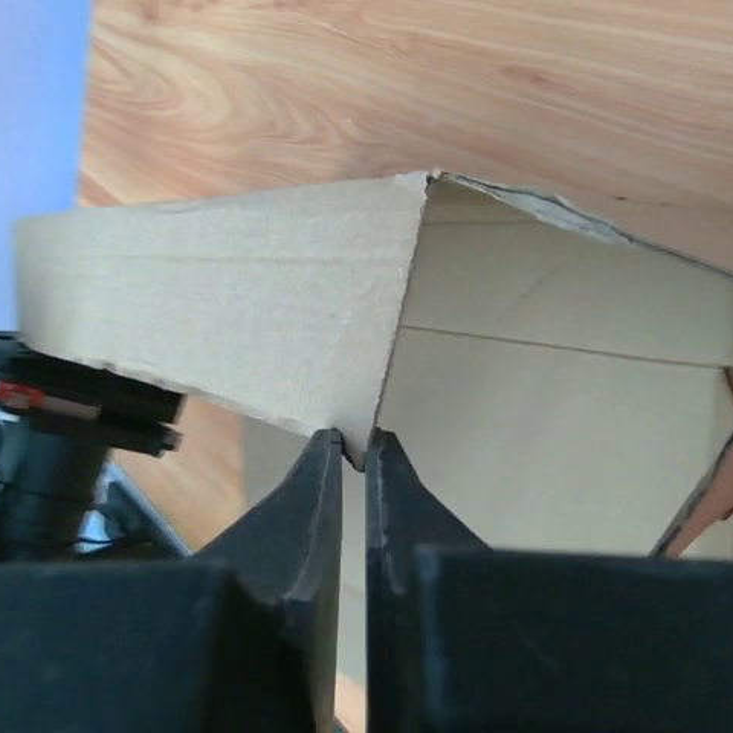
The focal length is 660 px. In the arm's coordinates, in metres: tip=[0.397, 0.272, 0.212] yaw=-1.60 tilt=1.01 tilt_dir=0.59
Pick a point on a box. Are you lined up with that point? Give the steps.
Box: at (504, 321)
Where the gripper would land if it went straight down: (640, 363)
Gap right in the picture ≈ -0.068 m
Gap up in the picture ≈ 0.017 m
Picture right, in the arm's axes = (cos(yaw), sin(yaw)) = (cos(-1.60), sin(-1.60)) = (-0.029, -1.000)
Picture up, in the arm's axes = (-sin(yaw), cos(yaw)) = (1.000, -0.029)
Move = gap right · picture right + gap up · picture up = -0.068 · (-0.029, -1.000) + 0.017 · (1.000, -0.029) = (0.019, 0.068) m
Goal = tip + move = (0.397, 0.272) + (0.019, 0.068) = (0.416, 0.340) m
Distance to move = √(0.019² + 0.068²) = 0.071 m
Lined up (within 0.02 m)? 0.071 ≥ 0.02, so no
